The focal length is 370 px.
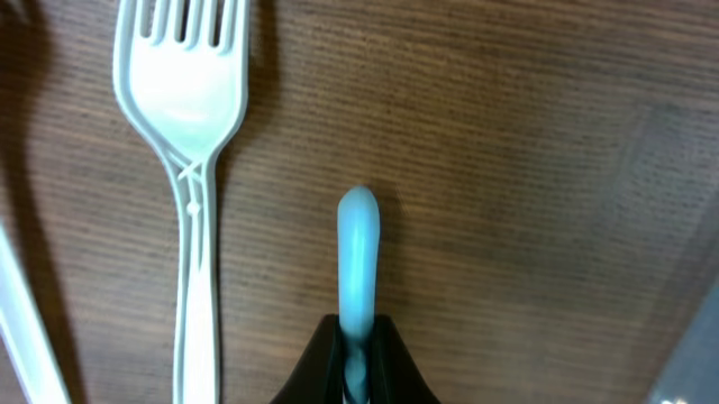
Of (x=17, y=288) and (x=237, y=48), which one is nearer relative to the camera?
(x=237, y=48)

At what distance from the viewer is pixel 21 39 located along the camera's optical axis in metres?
0.086

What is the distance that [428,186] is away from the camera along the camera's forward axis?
0.098 meters

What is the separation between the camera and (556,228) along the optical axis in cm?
10.1

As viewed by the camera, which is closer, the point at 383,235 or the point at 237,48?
the point at 237,48

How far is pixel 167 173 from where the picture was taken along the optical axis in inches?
3.77

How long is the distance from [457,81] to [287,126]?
0.145ft

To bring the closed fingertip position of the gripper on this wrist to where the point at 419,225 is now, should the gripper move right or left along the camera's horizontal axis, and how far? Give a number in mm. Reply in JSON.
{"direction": "right", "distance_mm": 17}

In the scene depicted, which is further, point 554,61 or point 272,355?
point 272,355

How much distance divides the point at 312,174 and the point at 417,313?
51mm

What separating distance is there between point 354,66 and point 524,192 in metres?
0.056

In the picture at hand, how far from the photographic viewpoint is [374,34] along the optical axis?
0.286ft

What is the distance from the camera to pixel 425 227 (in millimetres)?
101

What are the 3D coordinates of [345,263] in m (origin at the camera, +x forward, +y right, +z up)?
(0.091, -0.004, -0.015)

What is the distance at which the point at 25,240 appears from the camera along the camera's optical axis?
0.328 ft

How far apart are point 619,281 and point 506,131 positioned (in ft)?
0.191

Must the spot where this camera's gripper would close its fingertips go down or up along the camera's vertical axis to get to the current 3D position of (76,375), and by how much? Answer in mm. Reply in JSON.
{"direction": "down", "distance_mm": 20}

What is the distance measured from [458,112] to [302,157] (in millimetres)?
42

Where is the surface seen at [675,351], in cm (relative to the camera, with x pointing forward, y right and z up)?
(11.3, 9.9, -4.7)

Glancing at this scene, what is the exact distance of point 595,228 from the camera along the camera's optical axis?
0.102 meters

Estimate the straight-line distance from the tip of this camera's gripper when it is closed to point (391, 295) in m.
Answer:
0.017

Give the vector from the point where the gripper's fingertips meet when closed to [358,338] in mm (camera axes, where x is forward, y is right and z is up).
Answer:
(-9, 1, 2)

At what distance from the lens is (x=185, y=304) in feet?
0.347

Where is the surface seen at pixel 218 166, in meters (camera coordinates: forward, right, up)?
(0.095, -0.037, 0.010)

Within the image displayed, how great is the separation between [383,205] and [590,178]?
0.056 metres
